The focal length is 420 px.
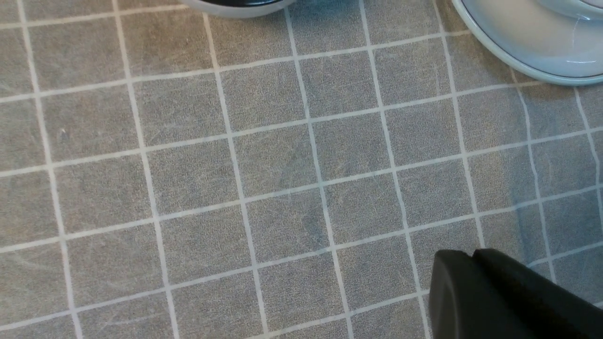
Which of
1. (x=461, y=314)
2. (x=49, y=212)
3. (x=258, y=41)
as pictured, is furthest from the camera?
(x=258, y=41)

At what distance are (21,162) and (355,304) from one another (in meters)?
0.20

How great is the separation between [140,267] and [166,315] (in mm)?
31

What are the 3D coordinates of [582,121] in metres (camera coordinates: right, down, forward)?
(0.194, -0.037, 0.296)

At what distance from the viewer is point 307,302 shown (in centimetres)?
25.3

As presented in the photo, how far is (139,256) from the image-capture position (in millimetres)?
236

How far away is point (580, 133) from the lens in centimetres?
29.5

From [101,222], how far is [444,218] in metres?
0.20

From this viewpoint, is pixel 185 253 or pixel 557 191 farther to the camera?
pixel 557 191

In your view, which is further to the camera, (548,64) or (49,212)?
(548,64)

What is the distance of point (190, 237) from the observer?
242mm

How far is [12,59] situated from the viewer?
22.9 cm

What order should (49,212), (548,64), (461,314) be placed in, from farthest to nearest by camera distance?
1. (548,64)
2. (49,212)
3. (461,314)

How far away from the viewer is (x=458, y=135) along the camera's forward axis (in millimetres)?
277

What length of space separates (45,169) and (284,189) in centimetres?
12.9

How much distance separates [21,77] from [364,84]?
193 mm

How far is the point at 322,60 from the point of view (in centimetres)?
26.2

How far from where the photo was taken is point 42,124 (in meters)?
0.23

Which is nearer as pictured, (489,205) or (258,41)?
(258,41)

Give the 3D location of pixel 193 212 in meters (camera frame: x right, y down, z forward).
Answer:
(-0.062, 0.022, 0.243)

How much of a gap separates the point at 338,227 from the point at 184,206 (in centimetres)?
9.2

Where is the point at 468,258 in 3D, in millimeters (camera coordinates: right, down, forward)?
(42, 21, 108)

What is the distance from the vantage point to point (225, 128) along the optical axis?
249mm
